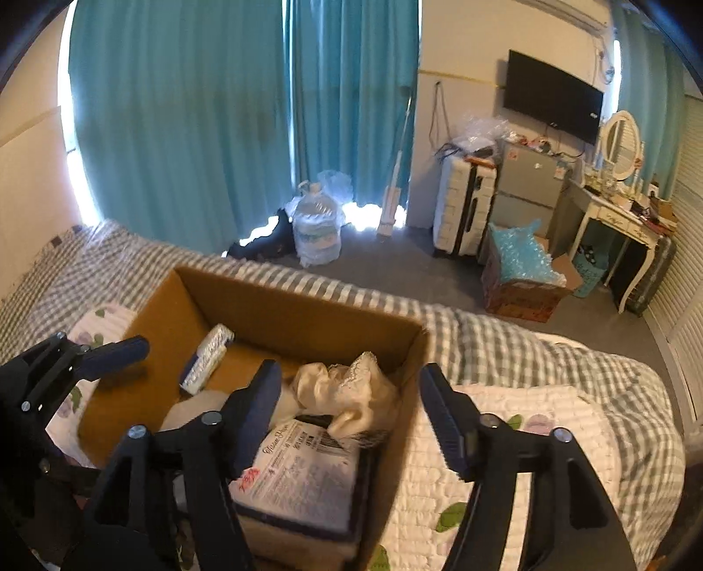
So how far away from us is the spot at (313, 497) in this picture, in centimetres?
11.7
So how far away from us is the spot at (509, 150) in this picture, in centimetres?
110.9
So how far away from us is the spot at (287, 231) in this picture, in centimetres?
172.3
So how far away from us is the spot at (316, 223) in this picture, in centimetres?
141.1
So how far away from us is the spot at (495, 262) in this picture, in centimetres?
122.3
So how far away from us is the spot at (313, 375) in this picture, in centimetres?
19.5
